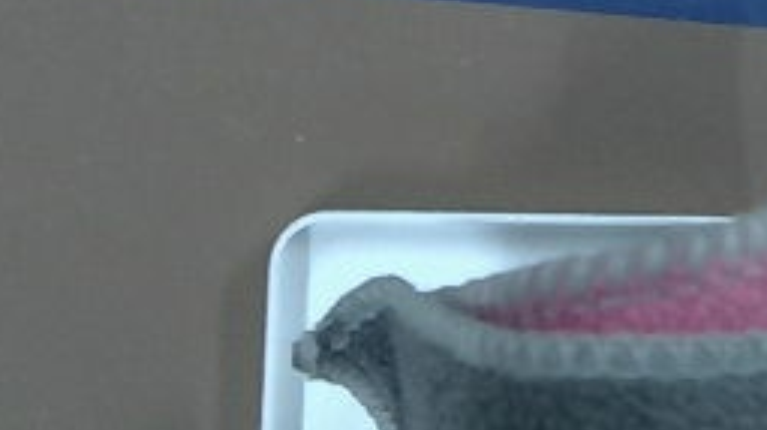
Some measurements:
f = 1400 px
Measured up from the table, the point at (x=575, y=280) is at 14.4 cm.
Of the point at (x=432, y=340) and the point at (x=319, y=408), the point at (x=432, y=340) is higher.
